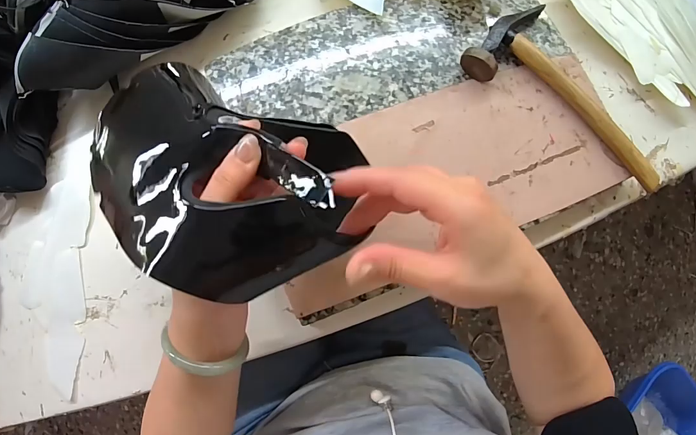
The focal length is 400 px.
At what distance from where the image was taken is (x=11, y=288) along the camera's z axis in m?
0.36

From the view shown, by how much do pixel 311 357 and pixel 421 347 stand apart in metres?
0.14

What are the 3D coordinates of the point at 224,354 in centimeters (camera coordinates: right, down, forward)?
(-9.0, 9.9, 26.8)

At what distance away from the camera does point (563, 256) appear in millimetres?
1058

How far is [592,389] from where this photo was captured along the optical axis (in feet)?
0.86

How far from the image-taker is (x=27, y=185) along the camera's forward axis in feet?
1.20

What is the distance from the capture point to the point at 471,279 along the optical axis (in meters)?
0.21

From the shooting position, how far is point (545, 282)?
224 millimetres

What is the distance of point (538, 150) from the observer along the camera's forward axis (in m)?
0.35

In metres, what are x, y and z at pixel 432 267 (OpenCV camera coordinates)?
(0.046, 0.027, 0.210)

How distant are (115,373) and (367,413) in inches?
10.61

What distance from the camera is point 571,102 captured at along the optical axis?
341mm

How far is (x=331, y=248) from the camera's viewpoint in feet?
0.81

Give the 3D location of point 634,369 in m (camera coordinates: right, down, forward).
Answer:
(0.978, 0.482, 1.004)
